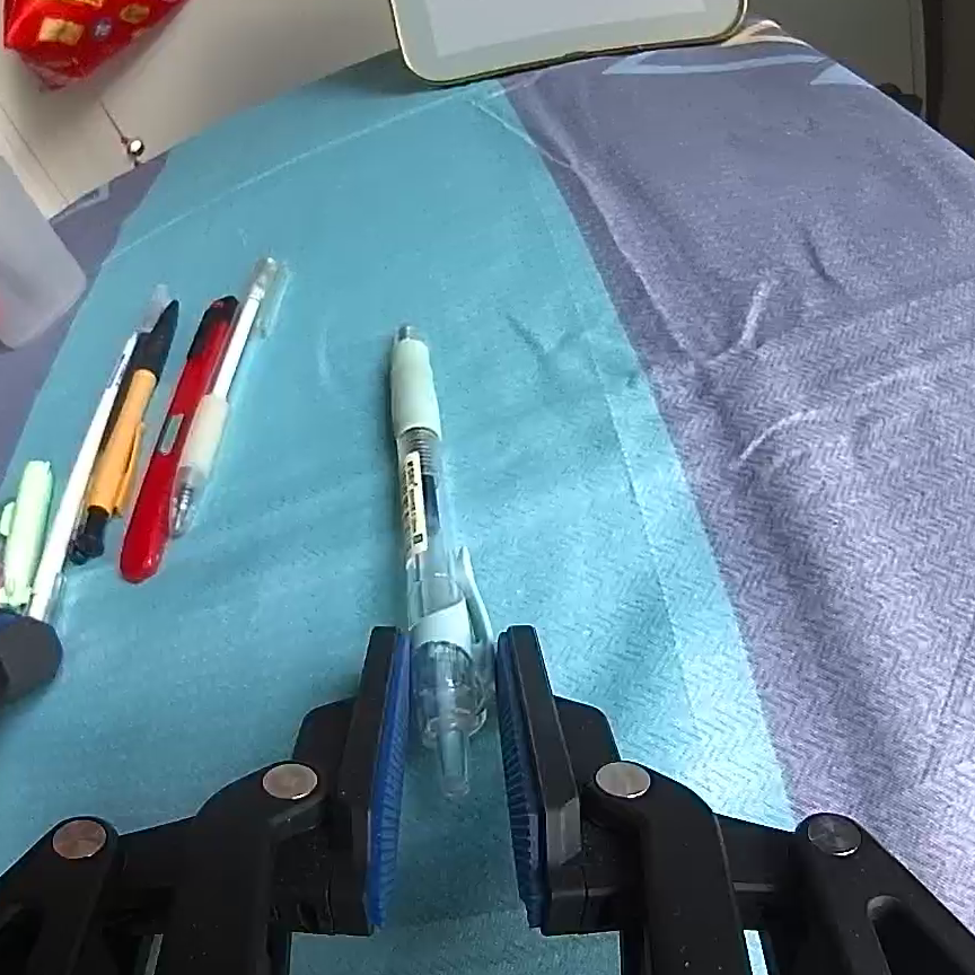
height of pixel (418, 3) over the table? approximately 2.0 inches
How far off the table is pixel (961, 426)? approximately 0.0 inches
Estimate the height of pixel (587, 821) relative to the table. approximately 1.4 inches
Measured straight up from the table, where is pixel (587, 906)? approximately 1.5 inches
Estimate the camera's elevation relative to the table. approximately 4.8 inches
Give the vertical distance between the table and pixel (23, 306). approximately 0.7 inches
